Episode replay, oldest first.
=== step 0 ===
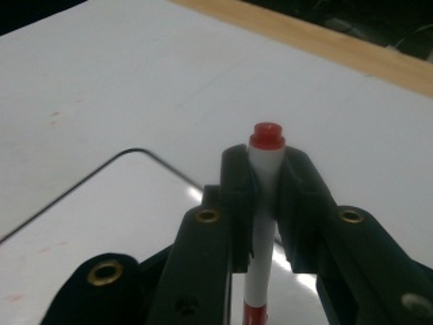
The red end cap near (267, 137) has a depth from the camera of 0.09 m.
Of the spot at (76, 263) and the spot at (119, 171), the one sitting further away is the spot at (119, 171).
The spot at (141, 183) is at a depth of 0.22 m.
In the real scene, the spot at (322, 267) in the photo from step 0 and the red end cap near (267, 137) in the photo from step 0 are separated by 0.04 m, point to point.
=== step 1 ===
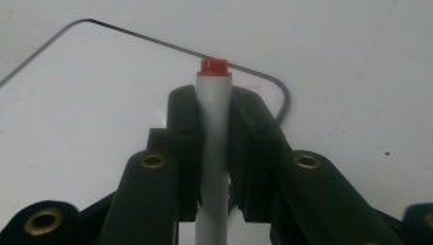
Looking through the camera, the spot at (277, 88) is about 0.20 m away.
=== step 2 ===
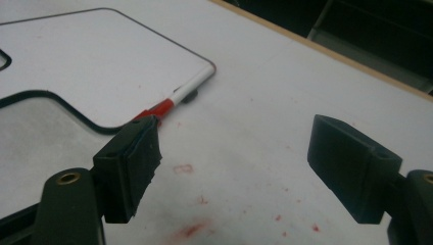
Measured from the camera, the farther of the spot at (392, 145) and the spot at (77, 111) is the spot at (392, 145).
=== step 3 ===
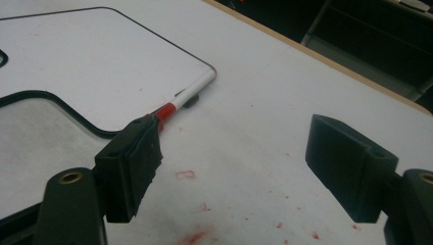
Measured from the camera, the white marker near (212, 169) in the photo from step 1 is 0.10 m away.
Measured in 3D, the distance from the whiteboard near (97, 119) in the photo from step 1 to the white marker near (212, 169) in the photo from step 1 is 0.13 m.
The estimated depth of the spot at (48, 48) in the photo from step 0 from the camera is 0.35 m.
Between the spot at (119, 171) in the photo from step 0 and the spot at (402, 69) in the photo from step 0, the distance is 0.32 m.
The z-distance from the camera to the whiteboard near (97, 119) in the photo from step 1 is 0.20 m.
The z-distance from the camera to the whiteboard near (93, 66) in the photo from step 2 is 0.22 m.
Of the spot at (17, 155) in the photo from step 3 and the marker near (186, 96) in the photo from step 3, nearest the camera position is the spot at (17, 155) in the photo from step 3.
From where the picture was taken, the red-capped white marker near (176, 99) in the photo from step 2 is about 0.21 m away.
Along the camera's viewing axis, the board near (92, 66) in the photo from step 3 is 0.22 m out.
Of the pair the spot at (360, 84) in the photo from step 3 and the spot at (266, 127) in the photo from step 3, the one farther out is the spot at (360, 84) in the photo from step 3.
